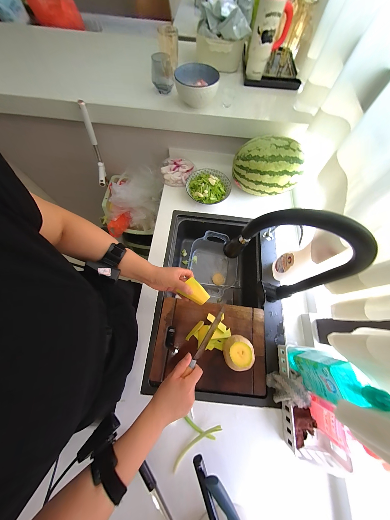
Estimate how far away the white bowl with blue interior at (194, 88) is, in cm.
62.1
